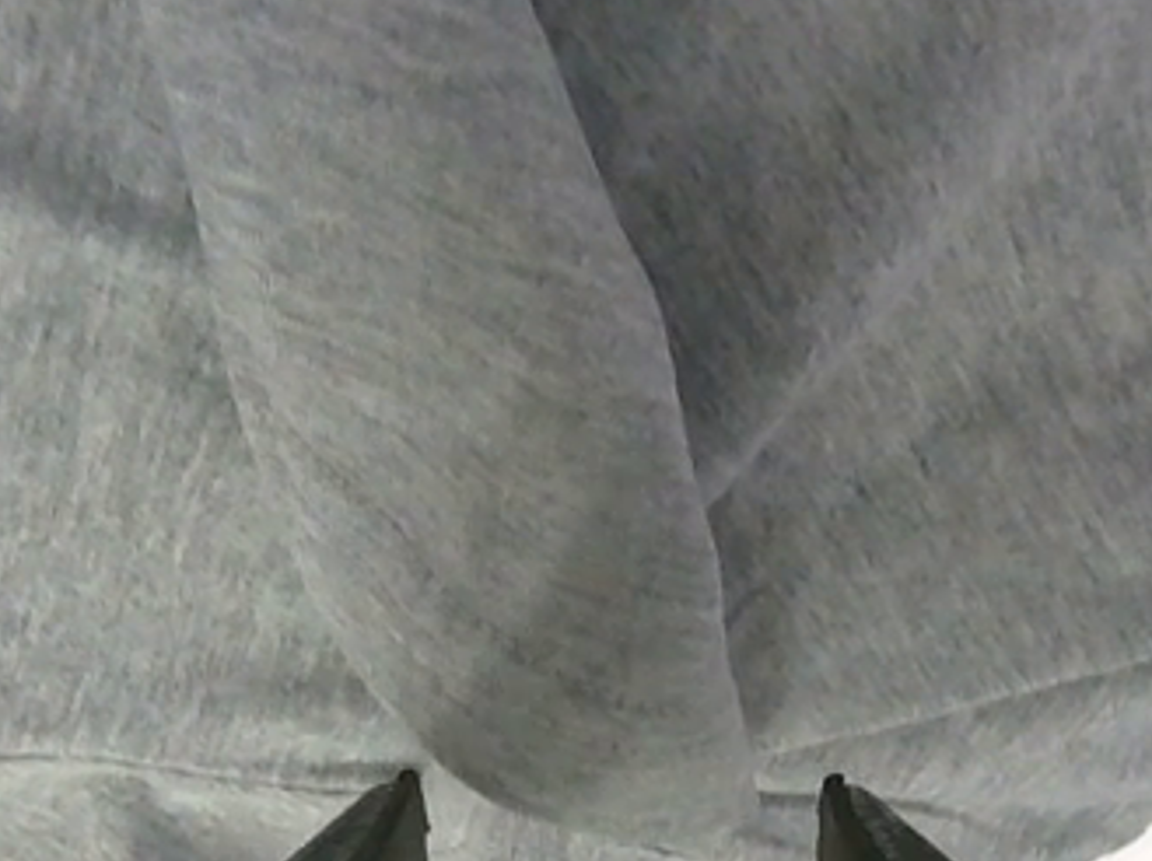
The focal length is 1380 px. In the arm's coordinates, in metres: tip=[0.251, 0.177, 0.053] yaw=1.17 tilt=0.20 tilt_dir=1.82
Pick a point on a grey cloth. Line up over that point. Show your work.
Grey cloth: pixel (474, 246)
Spot straight below the gripper: (607, 772)
Gap right in the picture ≈ -0.009 m
Gap up in the picture ≈ 0.055 m
Picture right, in the arm's axes = (cos(yaw), sin(yaw)) = (cos(1.17), sin(1.17)) = (0.390, 0.921)
Picture up, in the arm's axes = (-sin(yaw), cos(yaw)) = (-0.921, 0.390)
Move = gap right · picture right + gap up · picture up = -0.009 · (0.390, 0.921) + 0.055 · (-0.921, 0.390) = (-0.054, 0.013) m
Target = tip + move = (0.251, 0.177) + (-0.054, 0.013) = (0.197, 0.190) m
Length of the move = √((-0.054)² + 0.013²) = 0.056 m
Lined up before moving (within 0.02 m)? 0.056 ≥ 0.02, so no
